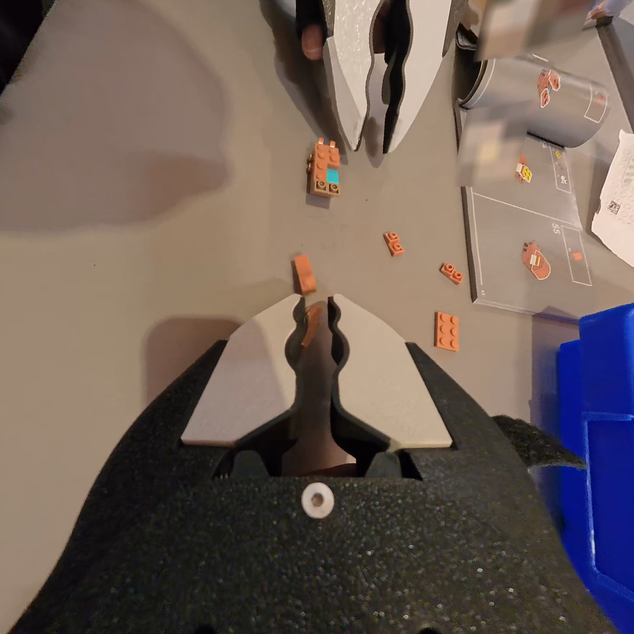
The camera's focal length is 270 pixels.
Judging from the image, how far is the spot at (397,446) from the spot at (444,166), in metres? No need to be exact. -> 0.24 metres
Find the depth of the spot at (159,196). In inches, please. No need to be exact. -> 6 inches
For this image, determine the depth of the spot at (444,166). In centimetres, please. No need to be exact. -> 22 centimetres
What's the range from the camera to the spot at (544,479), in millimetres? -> 166 millimetres
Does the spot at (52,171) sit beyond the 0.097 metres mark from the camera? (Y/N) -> Y
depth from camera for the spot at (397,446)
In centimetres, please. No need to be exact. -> 6 centimetres
